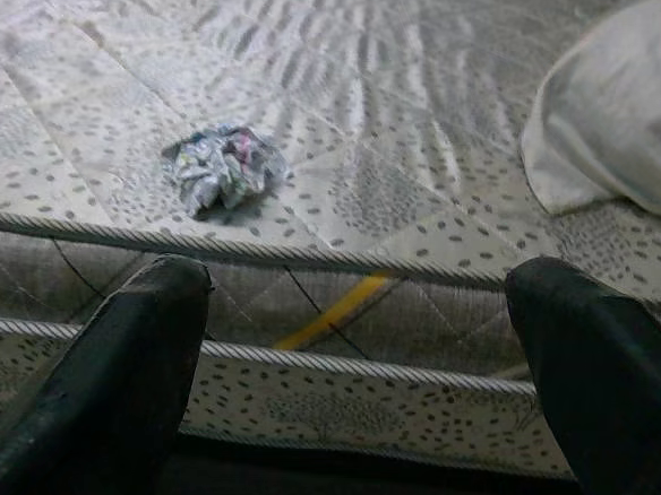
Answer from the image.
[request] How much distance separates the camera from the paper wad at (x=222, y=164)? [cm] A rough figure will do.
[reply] 30
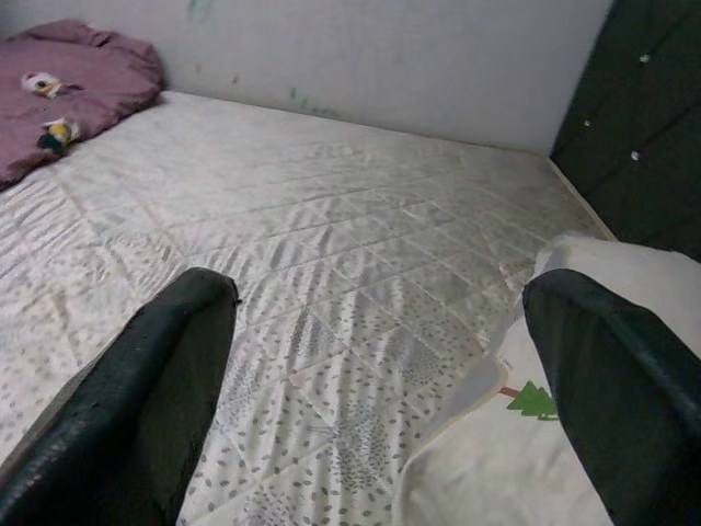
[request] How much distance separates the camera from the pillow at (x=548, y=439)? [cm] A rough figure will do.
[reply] 37
